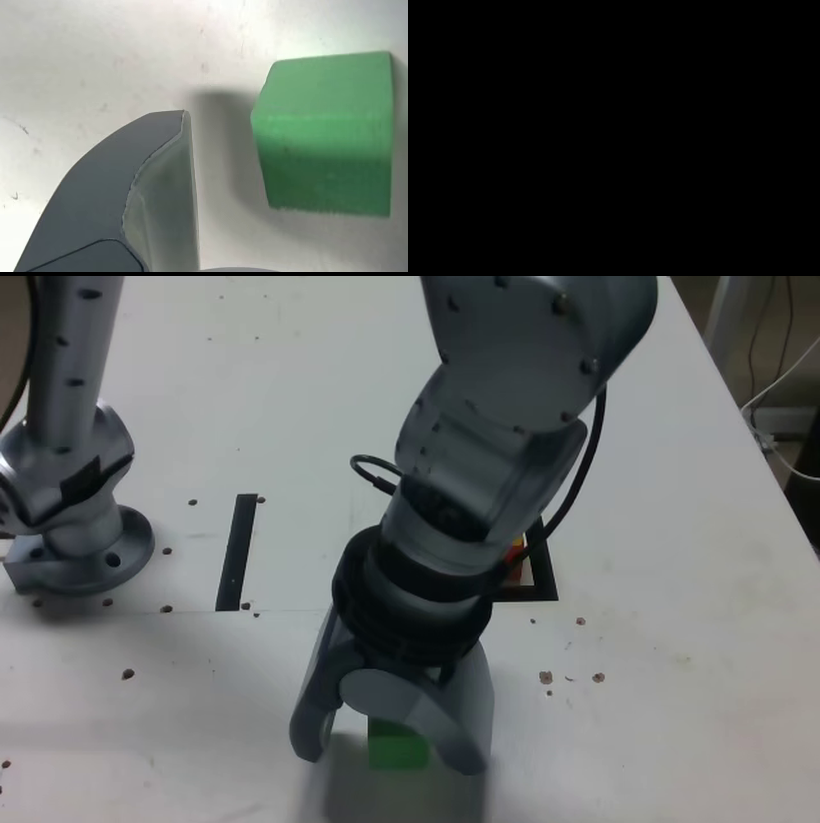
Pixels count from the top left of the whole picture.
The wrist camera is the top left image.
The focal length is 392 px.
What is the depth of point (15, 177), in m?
0.265
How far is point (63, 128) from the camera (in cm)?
21.5
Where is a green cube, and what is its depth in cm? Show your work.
Pixel: (327, 132)
Endpoints: (253, 131), (393, 135)
Apparent span = √((393 − 253)² + (135 − 131)²) = 140 px
Physical span ≈ 3.5 cm
Distance = focal length × physical span ÷ apparent span = 392 × 3.5 ÷ 140 = 9.8 cm
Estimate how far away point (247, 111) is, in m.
0.165
